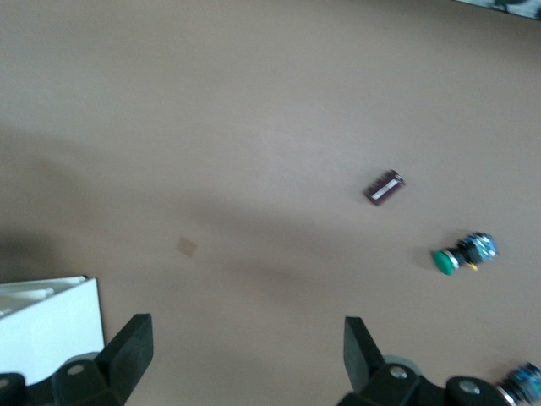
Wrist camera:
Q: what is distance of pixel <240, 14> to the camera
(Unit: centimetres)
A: Approximately 49.1 centimetres
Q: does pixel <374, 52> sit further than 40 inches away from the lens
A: No
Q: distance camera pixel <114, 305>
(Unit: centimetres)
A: Approximately 54.3 centimetres
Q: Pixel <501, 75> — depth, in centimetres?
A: Approximately 46.9 centimetres
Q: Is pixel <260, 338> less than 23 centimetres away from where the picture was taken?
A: No
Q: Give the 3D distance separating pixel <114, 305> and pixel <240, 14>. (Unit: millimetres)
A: Approximately 507 millimetres
